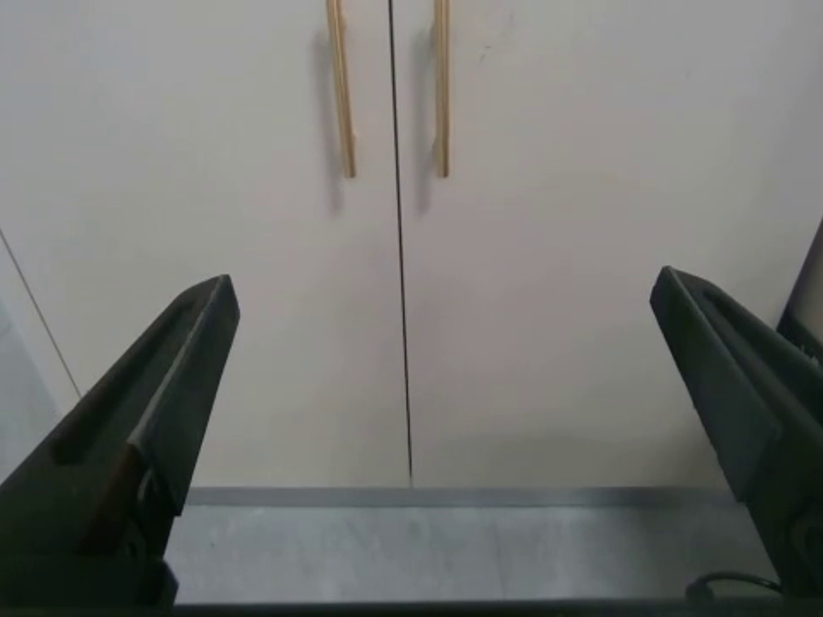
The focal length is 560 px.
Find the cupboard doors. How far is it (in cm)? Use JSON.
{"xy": [580, 257], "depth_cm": 57.1}
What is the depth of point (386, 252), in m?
0.57
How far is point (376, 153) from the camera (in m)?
0.51
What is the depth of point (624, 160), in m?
0.51
